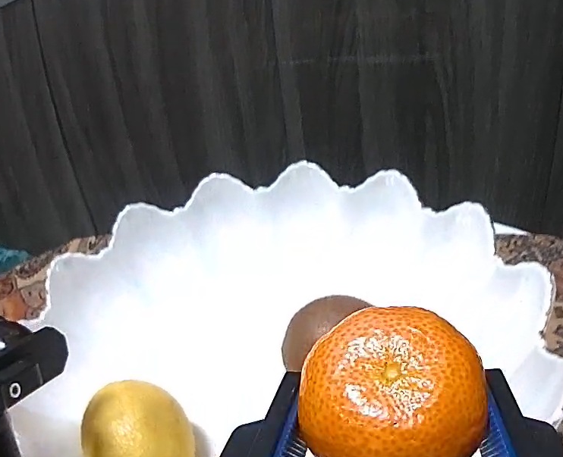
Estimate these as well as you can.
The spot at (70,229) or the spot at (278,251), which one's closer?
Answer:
spot at (278,251)
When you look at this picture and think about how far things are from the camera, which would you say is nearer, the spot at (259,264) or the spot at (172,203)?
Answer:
spot at (259,264)
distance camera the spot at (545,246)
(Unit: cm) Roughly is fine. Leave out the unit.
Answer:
31
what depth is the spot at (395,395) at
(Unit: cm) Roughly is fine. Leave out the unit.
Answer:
9
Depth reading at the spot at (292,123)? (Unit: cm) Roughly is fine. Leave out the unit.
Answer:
67
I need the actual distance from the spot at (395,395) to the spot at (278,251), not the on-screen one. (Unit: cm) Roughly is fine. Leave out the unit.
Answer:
23
